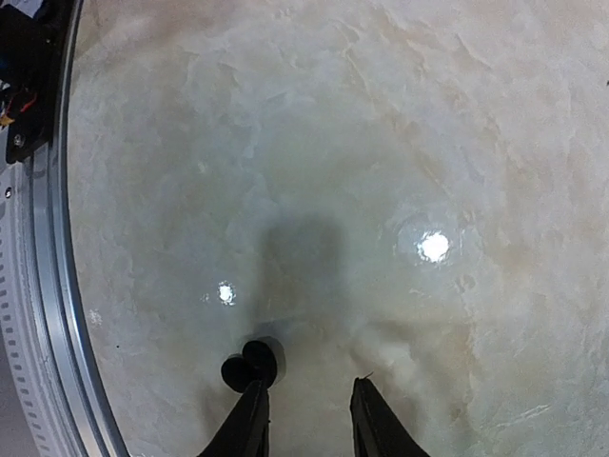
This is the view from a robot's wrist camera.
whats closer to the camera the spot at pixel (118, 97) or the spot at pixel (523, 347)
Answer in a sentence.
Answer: When the spot at pixel (118, 97) and the spot at pixel (523, 347) are compared by distance to the camera, the closer is the spot at pixel (523, 347).
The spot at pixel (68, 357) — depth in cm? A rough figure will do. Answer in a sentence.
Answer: The picture puts the spot at pixel (68, 357) at a depth of 17 centimetres.
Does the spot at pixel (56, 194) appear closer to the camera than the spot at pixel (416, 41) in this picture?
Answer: No.
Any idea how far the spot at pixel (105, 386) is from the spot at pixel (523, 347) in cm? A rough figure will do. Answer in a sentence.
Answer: Taking depth into account, the spot at pixel (105, 386) and the spot at pixel (523, 347) are 24 centimetres apart.
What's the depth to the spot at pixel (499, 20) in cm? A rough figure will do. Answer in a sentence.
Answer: The spot at pixel (499, 20) appears at a camera distance of 13 centimetres.
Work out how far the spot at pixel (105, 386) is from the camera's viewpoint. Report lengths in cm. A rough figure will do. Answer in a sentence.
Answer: From the look of it, the spot at pixel (105, 386) is 16 centimetres from the camera.
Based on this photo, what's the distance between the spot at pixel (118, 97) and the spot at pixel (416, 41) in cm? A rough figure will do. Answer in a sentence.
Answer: Taking depth into account, the spot at pixel (118, 97) and the spot at pixel (416, 41) are 19 centimetres apart.
